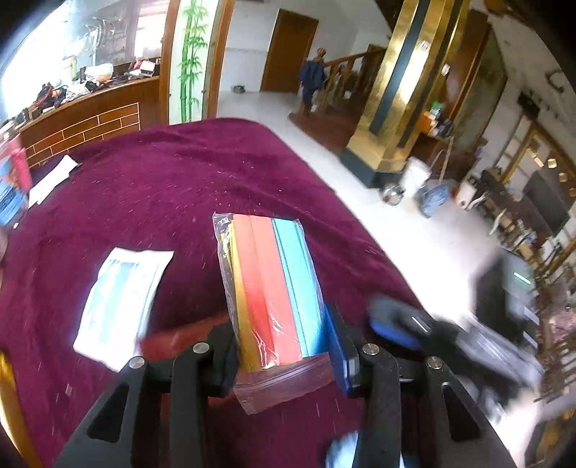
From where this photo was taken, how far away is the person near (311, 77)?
223.3 centimetres, roughly.

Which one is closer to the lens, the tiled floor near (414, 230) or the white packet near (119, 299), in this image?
Going with the white packet.

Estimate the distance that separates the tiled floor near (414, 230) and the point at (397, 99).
It comes to 114.3 centimetres.

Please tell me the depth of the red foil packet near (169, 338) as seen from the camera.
Estimated at 16.6 centimetres.

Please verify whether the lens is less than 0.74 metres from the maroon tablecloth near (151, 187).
yep

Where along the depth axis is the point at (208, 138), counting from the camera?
The camera is 43.1 centimetres from the point at (208, 138).

